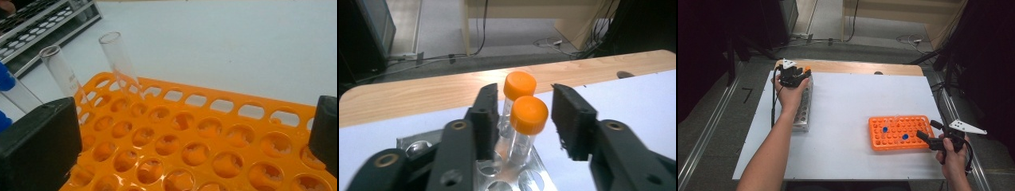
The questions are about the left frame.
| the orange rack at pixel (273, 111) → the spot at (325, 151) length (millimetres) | 85 |
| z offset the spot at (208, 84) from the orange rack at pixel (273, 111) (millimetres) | 114 |
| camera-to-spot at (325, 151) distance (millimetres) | 75 |
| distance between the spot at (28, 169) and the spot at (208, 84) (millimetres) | 228 |
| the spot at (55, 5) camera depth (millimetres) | 449 |
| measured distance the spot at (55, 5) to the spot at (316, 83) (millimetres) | 449 |
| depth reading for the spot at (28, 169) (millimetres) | 62 |
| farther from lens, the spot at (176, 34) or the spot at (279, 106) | spot at (176, 34) |
